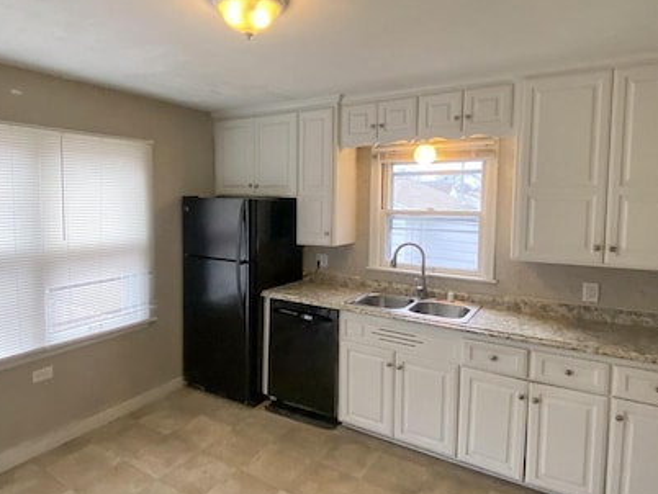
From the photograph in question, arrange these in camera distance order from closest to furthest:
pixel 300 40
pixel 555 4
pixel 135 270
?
pixel 555 4, pixel 300 40, pixel 135 270

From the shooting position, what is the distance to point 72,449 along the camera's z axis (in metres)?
2.82

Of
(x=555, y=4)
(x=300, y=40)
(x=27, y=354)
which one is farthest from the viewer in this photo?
(x=27, y=354)

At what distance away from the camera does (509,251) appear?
301 centimetres

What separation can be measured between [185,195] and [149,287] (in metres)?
0.82

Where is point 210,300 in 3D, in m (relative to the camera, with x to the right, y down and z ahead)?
(-0.97, 0.42, 3.49)

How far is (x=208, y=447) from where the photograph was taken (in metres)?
2.90

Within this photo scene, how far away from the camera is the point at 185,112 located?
3.57 meters

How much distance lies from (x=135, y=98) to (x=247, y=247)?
1420 mm

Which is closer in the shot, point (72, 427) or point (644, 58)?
point (644, 58)

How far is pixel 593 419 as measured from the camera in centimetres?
238

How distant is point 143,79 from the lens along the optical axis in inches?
108

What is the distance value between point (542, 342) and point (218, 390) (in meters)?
2.43

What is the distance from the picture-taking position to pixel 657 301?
2.67m

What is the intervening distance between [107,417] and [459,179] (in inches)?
123

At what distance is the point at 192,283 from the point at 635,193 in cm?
306

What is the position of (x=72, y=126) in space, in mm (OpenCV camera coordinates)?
(-1730, -814, 2787)

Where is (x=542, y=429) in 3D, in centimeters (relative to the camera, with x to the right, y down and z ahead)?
(115, 99, 251)

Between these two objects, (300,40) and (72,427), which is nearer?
(300,40)

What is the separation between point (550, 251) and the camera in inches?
104

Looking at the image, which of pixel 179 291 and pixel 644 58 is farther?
pixel 179 291

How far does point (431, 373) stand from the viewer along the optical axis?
9.22 ft

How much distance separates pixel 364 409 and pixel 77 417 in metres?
1.99
